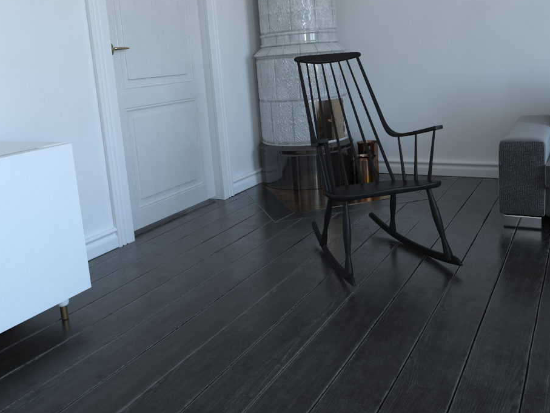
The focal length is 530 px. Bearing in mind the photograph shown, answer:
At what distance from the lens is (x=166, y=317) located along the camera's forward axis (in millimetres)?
2232

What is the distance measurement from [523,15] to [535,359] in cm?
272

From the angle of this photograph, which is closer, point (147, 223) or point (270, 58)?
point (147, 223)

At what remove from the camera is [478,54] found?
3.80 m

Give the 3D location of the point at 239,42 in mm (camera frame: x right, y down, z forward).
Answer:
(-272, -1266, 4020)

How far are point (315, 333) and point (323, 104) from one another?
7.51 ft

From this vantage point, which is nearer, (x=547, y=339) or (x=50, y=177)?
(x=547, y=339)

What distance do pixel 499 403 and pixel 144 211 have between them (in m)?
2.37

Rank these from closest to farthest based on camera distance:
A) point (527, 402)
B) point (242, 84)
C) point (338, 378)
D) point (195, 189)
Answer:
point (527, 402), point (338, 378), point (195, 189), point (242, 84)

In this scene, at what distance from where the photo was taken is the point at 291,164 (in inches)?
159

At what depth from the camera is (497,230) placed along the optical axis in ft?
9.55

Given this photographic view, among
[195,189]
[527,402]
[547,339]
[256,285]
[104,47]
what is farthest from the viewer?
[195,189]

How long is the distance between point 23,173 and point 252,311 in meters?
1.03

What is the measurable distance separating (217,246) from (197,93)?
126 centimetres

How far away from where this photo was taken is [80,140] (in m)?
2.83

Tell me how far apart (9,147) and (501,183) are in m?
5.52

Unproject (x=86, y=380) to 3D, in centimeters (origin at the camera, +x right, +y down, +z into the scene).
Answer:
(-62, 57, 184)

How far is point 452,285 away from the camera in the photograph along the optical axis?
7.60 feet

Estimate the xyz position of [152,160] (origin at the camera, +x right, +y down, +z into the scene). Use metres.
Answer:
(-0.78, -0.30, 3.39)

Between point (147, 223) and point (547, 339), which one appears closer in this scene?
point (547, 339)

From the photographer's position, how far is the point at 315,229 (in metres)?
2.94

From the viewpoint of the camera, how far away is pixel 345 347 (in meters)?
1.92

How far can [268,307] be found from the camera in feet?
7.40
